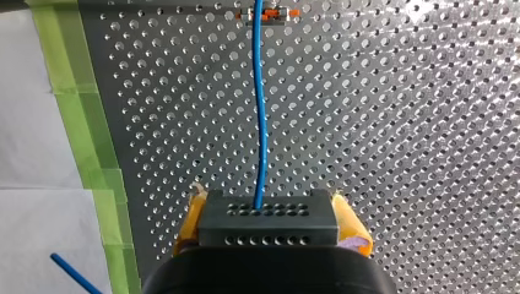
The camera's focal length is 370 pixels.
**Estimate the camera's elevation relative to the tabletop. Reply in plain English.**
The camera is 409 millimeters above the tabletop.

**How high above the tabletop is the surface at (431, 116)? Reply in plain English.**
The surface at (431, 116) is 0 millimeters above the tabletop.

